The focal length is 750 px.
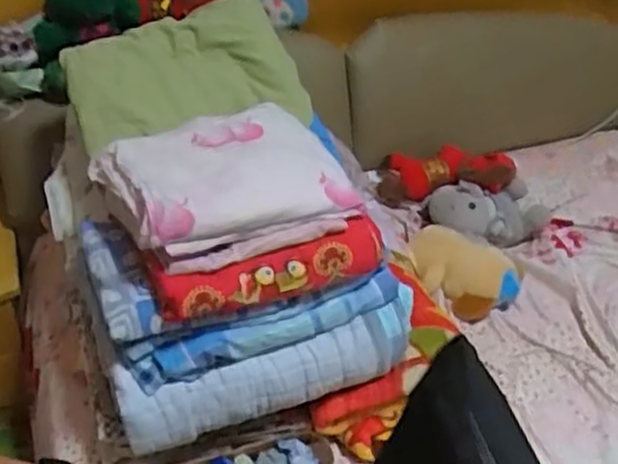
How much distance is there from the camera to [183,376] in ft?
3.608

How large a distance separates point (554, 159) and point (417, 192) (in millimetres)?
492

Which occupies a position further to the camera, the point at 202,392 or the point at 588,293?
the point at 588,293

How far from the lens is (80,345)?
4.336 feet

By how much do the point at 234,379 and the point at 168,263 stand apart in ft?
0.748

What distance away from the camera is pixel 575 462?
4.298 ft

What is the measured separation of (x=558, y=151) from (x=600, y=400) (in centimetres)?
92.4

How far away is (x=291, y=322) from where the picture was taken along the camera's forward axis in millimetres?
1135

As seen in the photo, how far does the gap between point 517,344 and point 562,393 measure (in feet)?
0.440

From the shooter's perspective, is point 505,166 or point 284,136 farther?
point 505,166

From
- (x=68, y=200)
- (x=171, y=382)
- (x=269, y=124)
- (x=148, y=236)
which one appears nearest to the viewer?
(x=148, y=236)

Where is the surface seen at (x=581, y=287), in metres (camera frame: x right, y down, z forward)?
(0.590, 0.121, 1.682)

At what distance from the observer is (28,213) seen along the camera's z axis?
1.695 metres

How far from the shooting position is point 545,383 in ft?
4.781

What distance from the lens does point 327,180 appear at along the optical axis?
1.114m

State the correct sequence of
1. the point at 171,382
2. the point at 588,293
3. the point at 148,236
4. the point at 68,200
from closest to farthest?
the point at 148,236
the point at 171,382
the point at 68,200
the point at 588,293

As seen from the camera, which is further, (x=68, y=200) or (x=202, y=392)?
(x=68, y=200)

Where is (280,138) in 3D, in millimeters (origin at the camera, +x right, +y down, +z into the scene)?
(-44, -145, 1169)

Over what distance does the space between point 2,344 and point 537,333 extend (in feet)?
3.761

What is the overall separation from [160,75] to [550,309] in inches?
36.91

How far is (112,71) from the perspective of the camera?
4.672 feet

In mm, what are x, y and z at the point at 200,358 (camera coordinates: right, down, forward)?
(-159, 184, 1095)

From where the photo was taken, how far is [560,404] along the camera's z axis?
1419mm
